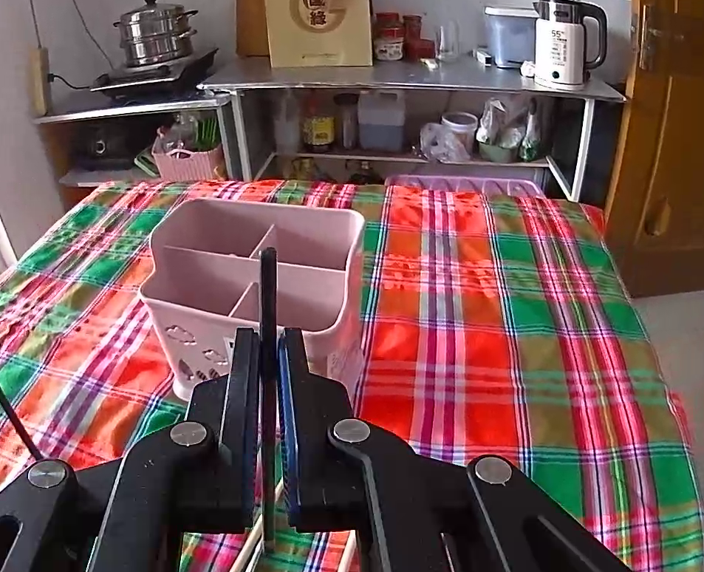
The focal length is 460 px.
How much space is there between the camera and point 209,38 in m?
1.438

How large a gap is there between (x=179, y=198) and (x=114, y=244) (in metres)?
0.130

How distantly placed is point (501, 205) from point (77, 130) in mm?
1499

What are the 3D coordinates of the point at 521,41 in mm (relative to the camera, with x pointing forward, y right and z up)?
(1168, 550, 703)

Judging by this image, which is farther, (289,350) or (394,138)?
(394,138)

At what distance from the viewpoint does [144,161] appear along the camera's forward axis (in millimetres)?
1322

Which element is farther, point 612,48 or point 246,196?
point 612,48

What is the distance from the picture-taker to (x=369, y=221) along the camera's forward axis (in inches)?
22.31

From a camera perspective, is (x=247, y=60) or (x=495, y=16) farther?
(x=247, y=60)

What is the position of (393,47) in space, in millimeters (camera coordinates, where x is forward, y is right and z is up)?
(1286, 156, 733)

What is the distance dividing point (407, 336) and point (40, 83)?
4.777 ft

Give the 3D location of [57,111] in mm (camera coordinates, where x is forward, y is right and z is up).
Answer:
(1198, -968, 571)

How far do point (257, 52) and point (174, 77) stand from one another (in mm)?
411

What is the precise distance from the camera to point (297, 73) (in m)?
1.186

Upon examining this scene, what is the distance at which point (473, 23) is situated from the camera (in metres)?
1.336

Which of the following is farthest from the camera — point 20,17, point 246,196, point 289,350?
point 20,17

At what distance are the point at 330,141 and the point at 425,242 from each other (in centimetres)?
109.5

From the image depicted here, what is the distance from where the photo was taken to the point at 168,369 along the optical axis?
0.379m

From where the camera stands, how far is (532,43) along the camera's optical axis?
3.800 ft

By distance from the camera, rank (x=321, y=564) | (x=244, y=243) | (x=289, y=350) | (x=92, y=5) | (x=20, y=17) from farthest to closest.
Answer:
(x=92, y=5) → (x=20, y=17) → (x=244, y=243) → (x=321, y=564) → (x=289, y=350)

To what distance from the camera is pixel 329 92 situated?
140.8 cm

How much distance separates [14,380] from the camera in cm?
34.7

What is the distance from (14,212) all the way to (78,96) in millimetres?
475
